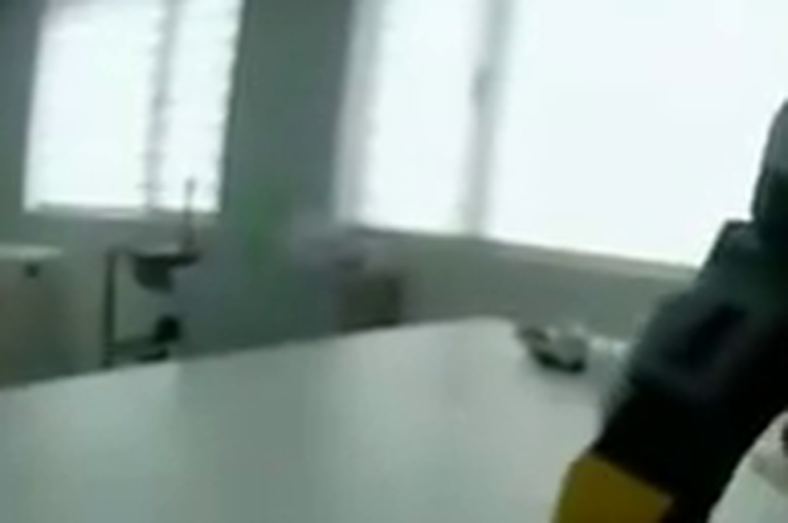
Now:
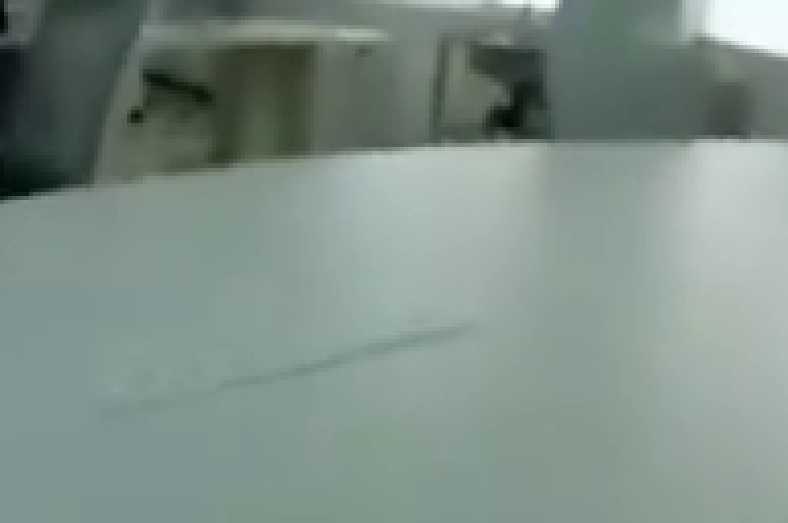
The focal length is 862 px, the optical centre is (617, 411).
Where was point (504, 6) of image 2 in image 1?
[168, 211]
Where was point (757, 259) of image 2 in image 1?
[361, 461]
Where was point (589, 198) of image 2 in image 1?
[205, 417]
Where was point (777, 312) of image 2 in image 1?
[368, 517]
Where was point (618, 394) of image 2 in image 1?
out of view
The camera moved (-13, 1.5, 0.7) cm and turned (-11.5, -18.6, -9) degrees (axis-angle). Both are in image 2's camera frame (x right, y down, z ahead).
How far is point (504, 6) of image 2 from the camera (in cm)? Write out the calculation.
Match in image 1: (168, 211)
Lens distortion: too large to triangulate
Depth by eye: about 332.7 cm
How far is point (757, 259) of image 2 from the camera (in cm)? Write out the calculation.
Match in image 1: (361, 461)
Lens distortion: too large to triangulate
Depth by eye: about 100.0 cm
